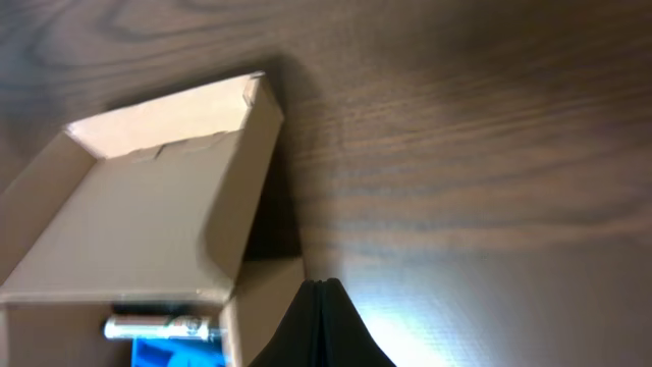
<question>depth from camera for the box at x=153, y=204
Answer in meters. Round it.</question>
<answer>0.23m</answer>
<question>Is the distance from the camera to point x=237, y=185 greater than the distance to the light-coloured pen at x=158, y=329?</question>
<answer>No</answer>
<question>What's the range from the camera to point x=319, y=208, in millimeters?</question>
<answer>249mm</answer>
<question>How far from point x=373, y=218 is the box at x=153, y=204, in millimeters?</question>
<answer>154mm</answer>
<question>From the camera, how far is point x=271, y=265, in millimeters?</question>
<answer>240mm</answer>
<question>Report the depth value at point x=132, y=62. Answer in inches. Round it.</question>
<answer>12in</answer>
